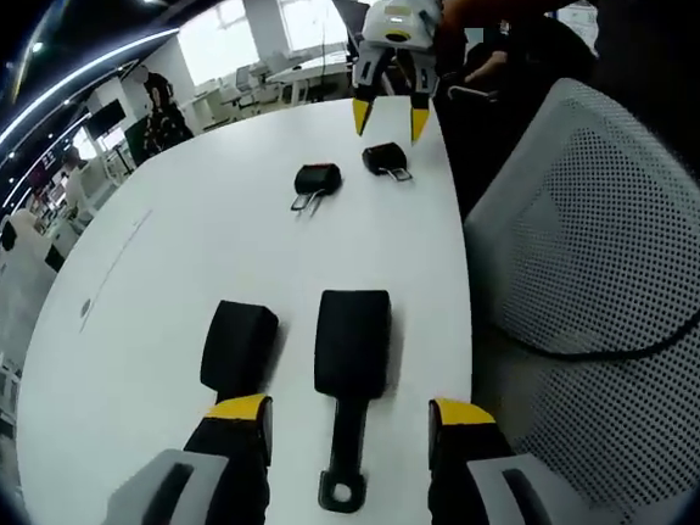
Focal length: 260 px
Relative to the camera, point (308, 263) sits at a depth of 24.5 centimeters.
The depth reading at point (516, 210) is 18.3 centimeters.
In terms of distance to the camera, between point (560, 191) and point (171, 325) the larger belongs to point (171, 325).
